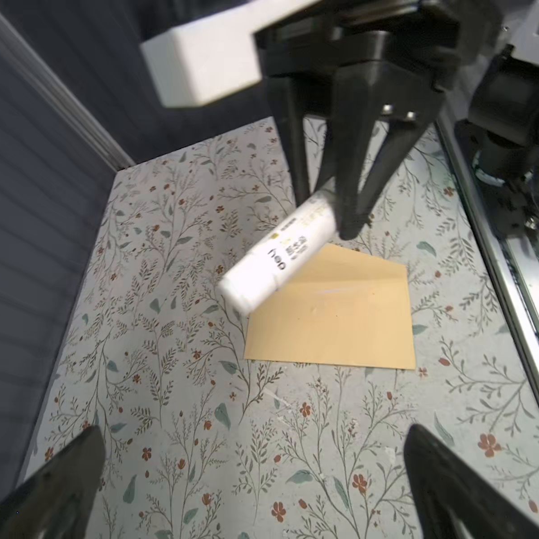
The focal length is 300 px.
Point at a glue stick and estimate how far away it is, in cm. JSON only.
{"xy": [305, 231], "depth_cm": 16.0}
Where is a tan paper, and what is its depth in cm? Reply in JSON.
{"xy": [338, 317], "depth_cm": 40.5}
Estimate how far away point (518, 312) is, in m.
0.34
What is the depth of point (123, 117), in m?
0.72
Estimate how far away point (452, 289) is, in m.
0.37
